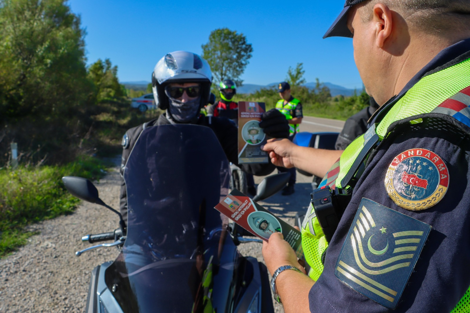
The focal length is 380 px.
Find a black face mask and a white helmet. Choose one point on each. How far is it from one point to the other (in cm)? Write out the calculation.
Black face mask: pixel (184, 109), depth ≈ 163.3 cm
White helmet: pixel (181, 75), depth ≈ 155.5 cm
Difference in the image plane ≈ 13.0 cm
Depth difference = 163.3 − 155.5 = 7.8 cm
Straight-line distance = √(difference in the image plane² + depth difference²) = √(13.0² + 7.8²) = 15.2 cm
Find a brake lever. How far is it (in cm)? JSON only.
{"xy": [102, 245], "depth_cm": 114.1}
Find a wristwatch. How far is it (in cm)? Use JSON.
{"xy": [276, 276], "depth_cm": 84.2}
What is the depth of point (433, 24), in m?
0.718
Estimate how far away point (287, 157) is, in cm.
136.0
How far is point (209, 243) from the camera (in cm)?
108.0
